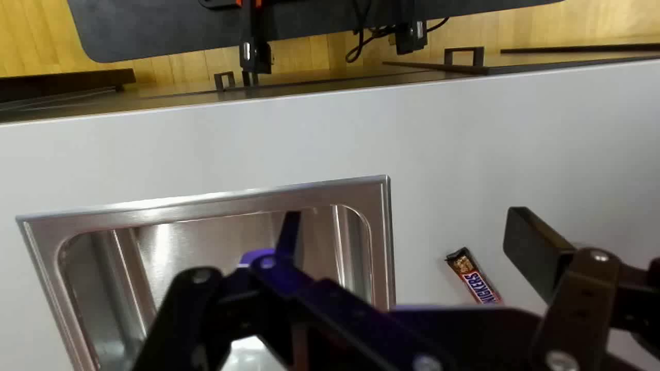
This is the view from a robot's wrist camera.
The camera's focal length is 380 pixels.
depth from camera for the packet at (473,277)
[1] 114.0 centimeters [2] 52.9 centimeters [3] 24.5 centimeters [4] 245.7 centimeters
[2] 52.9 centimeters
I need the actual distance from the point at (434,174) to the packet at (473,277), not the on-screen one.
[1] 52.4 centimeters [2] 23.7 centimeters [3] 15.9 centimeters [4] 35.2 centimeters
[3] 15.9 centimeters
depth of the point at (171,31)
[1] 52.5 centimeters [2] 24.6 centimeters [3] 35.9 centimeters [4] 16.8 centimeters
[1] 52.5 centimeters
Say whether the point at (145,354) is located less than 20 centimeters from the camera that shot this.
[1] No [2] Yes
[2] Yes
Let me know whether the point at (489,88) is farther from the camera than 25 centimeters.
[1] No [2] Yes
[2] Yes
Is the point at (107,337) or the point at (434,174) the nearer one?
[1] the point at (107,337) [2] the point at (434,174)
[2] the point at (434,174)
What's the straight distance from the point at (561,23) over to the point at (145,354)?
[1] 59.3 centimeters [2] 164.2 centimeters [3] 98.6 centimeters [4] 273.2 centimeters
[2] 164.2 centimeters
